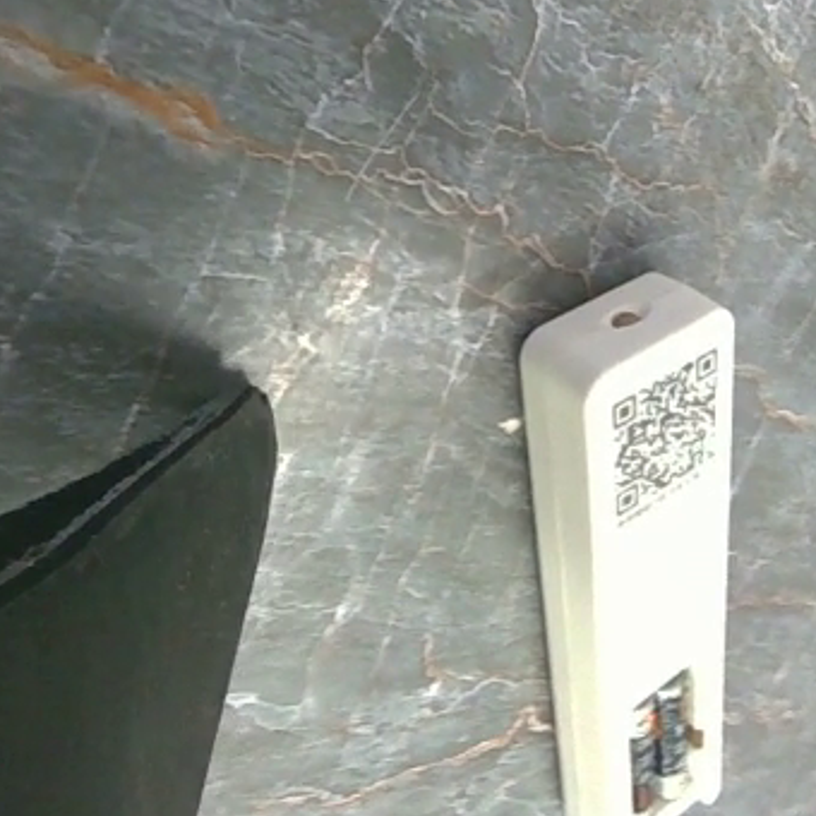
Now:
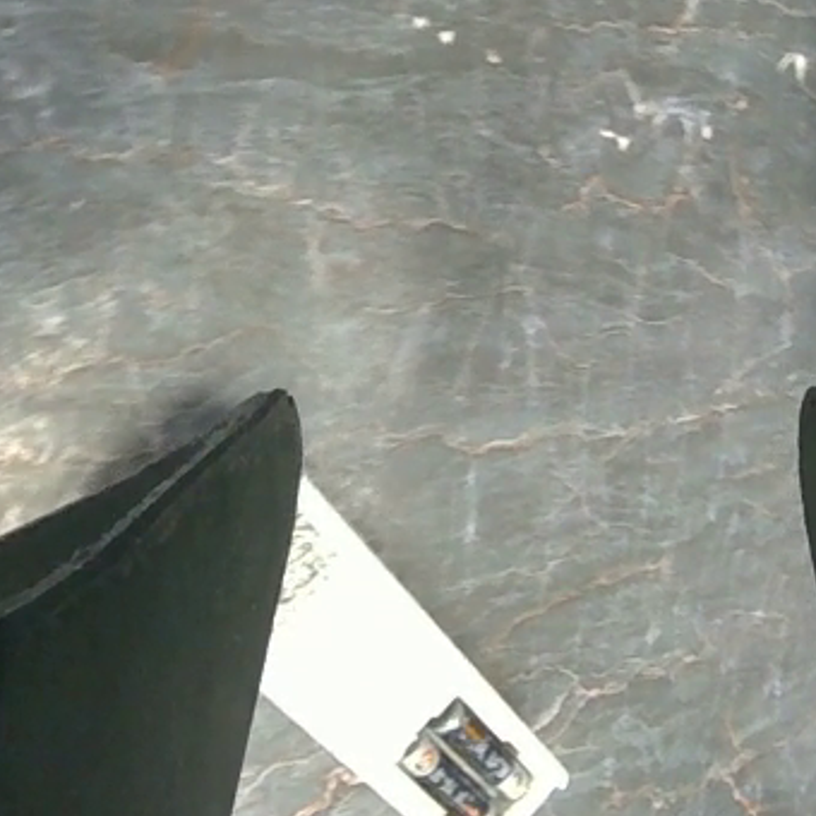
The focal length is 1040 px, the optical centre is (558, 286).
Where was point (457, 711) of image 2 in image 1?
[683, 680]
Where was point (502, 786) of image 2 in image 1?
[668, 780]
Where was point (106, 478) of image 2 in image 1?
[541, 284]
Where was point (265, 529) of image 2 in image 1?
on the gripper
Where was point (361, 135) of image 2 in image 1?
out of view
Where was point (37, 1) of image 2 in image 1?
out of view
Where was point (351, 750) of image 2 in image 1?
[610, 680]
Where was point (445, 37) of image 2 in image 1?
out of view
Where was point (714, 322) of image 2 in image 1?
out of view
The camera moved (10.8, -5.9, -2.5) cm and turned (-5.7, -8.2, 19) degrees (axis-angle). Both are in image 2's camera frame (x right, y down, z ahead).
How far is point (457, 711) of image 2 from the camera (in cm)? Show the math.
In image 1: (683, 680)
Lens distortion: small
Corrected for the turn = (683, 680) rotated by (5.7, 8.2, -19) degrees = (936, 493)
Parallax in x = 936 − 457 = 479 px
Pixels from centre = 936 − 558 = 378 px
Depth = (focal length × move right − pixels from centre × move ahead) / parallax = (1040 × 10.8 − 378 × (-2.5)) / 479 = (11232 − (-945)) / 479 = 12177 / 479 = 25.4 cm
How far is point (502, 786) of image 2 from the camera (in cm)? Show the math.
In image 1: (668, 780)
Lens distortion: small
Corrected for the turn = (668, 780) rotated by (5.7, 8.2, -19) degrees = (951, 589)
Parallax in x = 951 − 502 = 449 px
Pixels from centre = 951 − 558 = 393 px
Depth = (focal length × move right − pixels from centre × move ahead) / parallax = (1040 × 10.8 − 393 × (-2.5)) / 449 = (11232 − (-982.5)) / 449 = 12214.5 / 449 = 27.2 cm
